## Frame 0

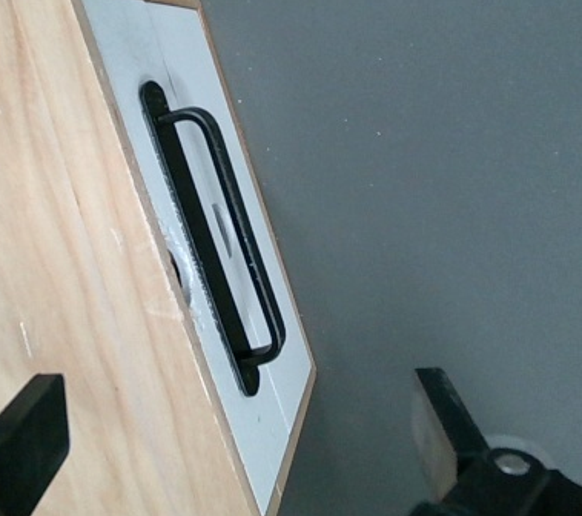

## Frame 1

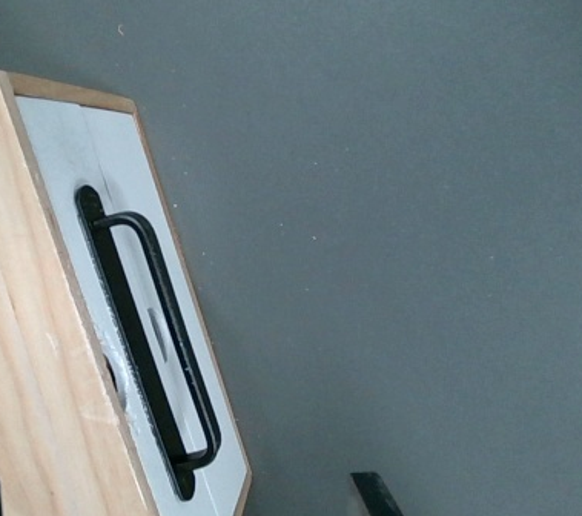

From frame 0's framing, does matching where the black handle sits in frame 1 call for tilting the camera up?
yes
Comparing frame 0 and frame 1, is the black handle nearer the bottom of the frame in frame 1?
yes
